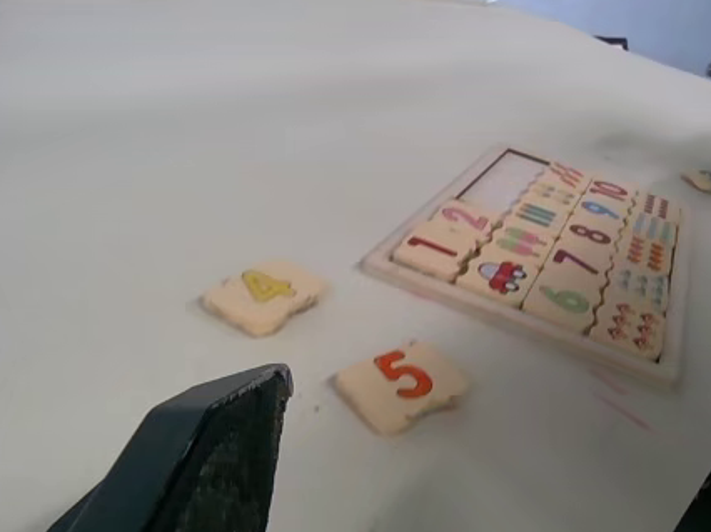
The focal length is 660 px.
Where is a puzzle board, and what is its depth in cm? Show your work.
Location: (569, 257)
Endpoints: (430, 202), (685, 301)
Size in pixels = sqrt((685 - 430)^2 + (301 - 202)^2) = 274 px
Real size ≈ 12.7 cm
Depth = focal length * real size / size in pixels = 660 * 12.7 / 274 = 30.6 cm
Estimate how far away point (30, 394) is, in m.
0.17
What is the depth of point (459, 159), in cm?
38.6
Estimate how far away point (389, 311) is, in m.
0.24
